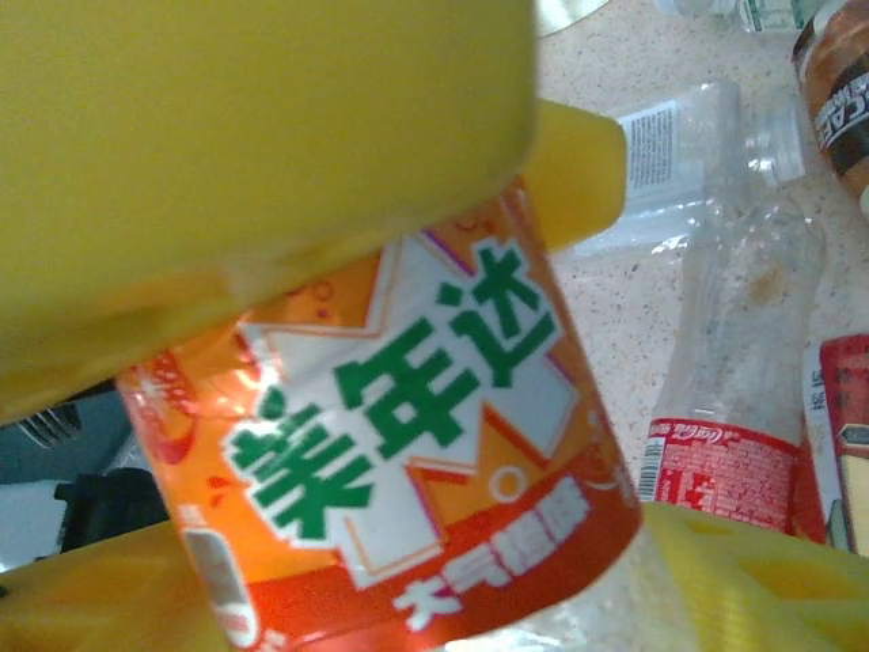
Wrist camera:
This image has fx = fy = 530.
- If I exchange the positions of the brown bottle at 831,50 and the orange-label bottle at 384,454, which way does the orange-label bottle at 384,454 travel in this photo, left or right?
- Right.
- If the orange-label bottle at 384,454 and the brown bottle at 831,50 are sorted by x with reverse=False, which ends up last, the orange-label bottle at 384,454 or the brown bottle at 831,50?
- The brown bottle.
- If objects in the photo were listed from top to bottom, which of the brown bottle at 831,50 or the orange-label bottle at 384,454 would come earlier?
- The brown bottle.
